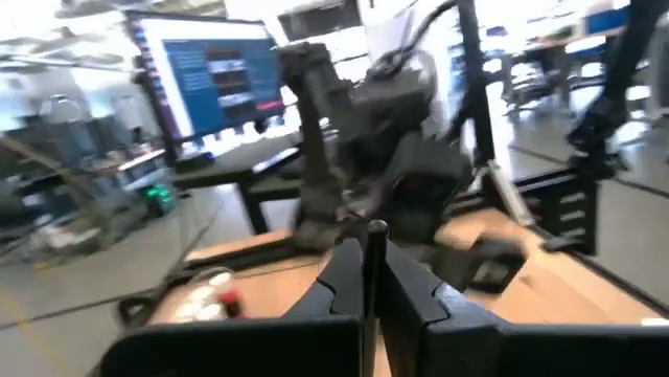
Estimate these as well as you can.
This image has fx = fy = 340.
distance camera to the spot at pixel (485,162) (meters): 0.70
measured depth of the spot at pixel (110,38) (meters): 4.50
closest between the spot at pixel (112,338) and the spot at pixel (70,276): spot at pixel (112,338)
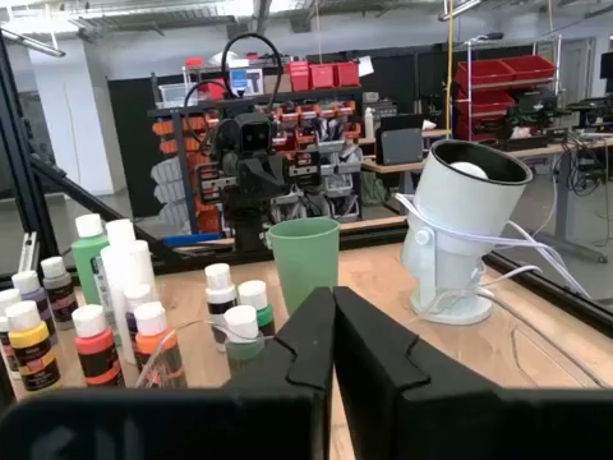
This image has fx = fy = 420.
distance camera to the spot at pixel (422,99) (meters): 4.48
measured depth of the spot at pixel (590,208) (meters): 3.43
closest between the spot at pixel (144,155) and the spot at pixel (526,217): spot at pixel (526,217)
